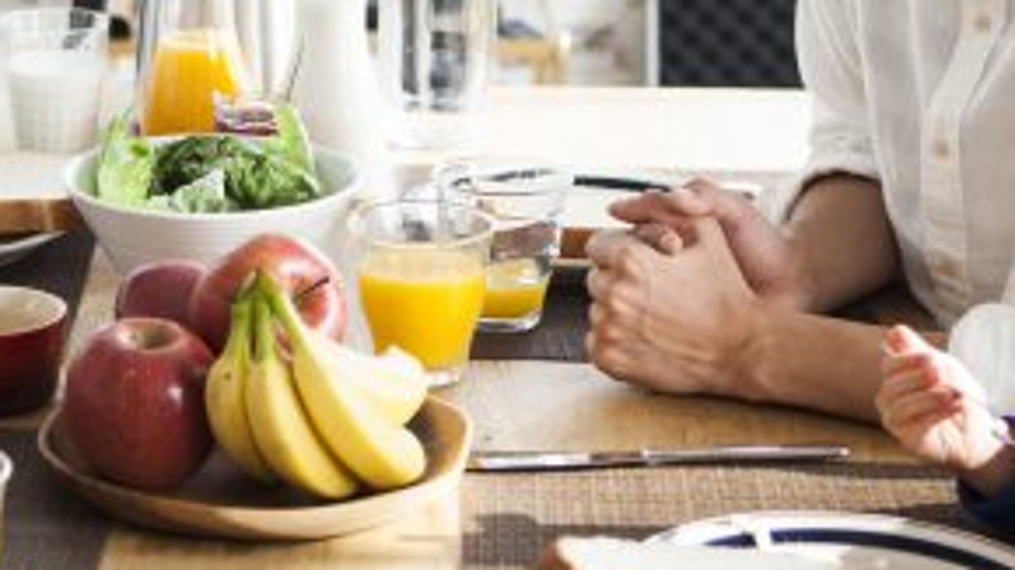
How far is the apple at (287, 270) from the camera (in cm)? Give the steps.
Opposite edges: (189, 311), (348, 310)
True size across the line of sight ≈ 9.1 cm
Apparent size = √((348 − 189)² + (311 − 310)²) = 159 px
Focal length ≈ 2650 px
Distance = focal length × true size ÷ apparent size = 2650 × 9.1 ÷ 159 = 151.7 cm
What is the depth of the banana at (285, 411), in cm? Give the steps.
Opposite edges: (255, 290), (354, 495)
True size across the line of sight ≈ 12.1 cm
Apparent size = √((354 − 255)² + (495 − 290)²) = 228 px
Distance = focal length × true size ÷ apparent size = 2650 × 12.1 ÷ 228 = 140.6 cm
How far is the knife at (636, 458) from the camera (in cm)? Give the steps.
Opposite edges: (468, 462), (852, 455)
True size across the line of sight ≈ 22.5 cm
Apparent size = √((852 − 468)² + (462 − 455)²) = 384 px
Distance = focal length × true size ÷ apparent size = 2650 × 22.5 ÷ 384 = 155.3 cm
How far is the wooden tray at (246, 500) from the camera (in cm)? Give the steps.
Opposite edges: (48, 471), (471, 452)
True size across the line of sight ≈ 22.8 cm
Apparent size = √((471 − 48)² + (471 − 452)²) = 423 px
Distance = focal length × true size ÷ apparent size = 2650 × 22.8 ÷ 423 = 142.8 cm
